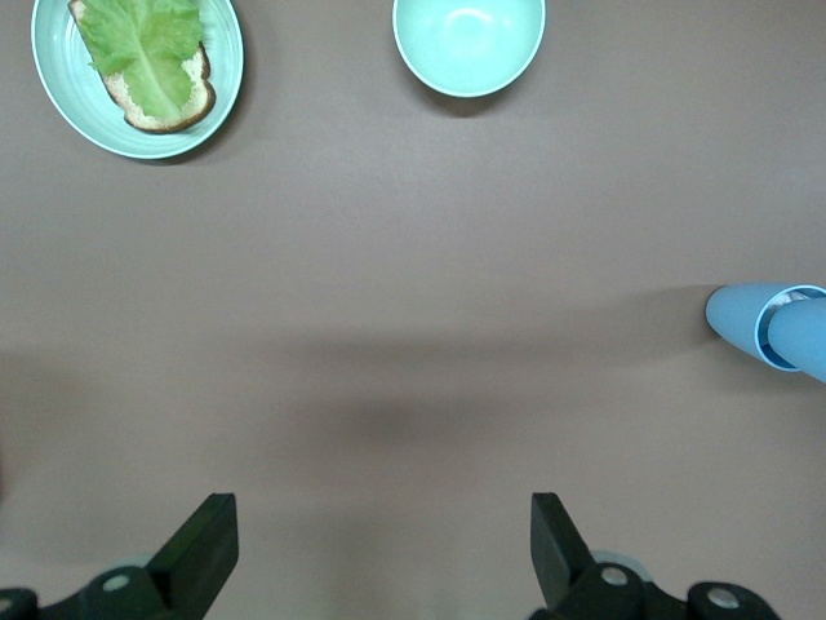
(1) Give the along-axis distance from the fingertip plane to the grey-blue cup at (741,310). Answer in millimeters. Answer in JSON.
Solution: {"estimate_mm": 308}
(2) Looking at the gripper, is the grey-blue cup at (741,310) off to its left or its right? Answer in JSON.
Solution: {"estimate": "right"}
